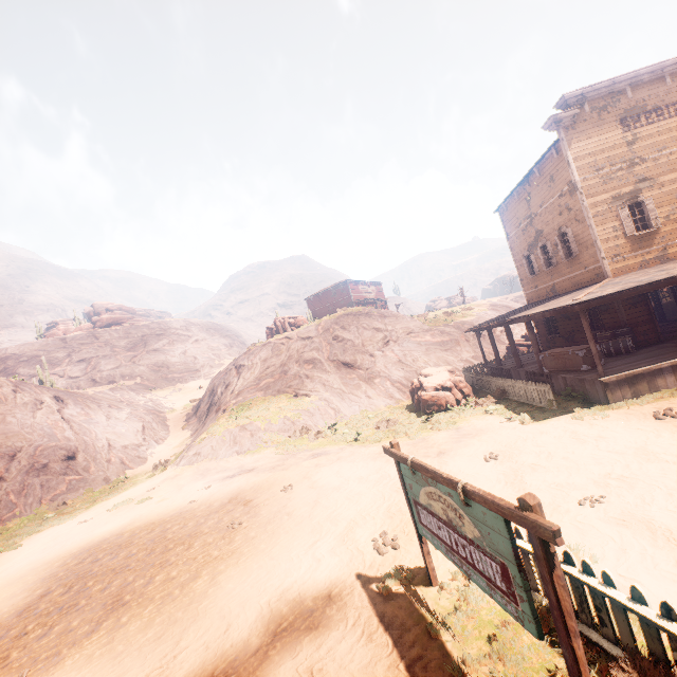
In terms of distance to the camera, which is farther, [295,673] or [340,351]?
[340,351]

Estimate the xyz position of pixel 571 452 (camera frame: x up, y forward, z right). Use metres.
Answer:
(-2.98, 8.87, 6.11)

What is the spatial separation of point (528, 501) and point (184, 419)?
3647 centimetres

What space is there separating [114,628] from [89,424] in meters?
24.6

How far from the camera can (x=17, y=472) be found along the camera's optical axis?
20234 mm

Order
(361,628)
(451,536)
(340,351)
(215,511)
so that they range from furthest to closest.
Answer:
(340,351)
(215,511)
(361,628)
(451,536)

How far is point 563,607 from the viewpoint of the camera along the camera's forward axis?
2715 millimetres

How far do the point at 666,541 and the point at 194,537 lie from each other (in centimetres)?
1100

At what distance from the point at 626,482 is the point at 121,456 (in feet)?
93.6

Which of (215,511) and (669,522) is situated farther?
(215,511)

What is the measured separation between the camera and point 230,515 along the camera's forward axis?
11.2 m

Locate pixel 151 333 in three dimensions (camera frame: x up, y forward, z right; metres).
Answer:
(0.82, 58.06, -32.03)

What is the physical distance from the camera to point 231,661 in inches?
200

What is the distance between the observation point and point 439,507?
14.2ft

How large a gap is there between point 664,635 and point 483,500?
9.46ft

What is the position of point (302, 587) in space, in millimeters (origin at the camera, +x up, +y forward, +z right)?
(-4689, 6371, -687)

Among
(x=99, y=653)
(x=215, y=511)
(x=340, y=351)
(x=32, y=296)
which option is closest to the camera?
(x=99, y=653)

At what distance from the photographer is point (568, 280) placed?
59.5 ft

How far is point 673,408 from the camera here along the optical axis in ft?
32.2

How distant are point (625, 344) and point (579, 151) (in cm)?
901

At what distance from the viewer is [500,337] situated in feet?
111

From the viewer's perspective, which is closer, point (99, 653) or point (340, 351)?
point (99, 653)

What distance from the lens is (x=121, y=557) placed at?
10156 mm
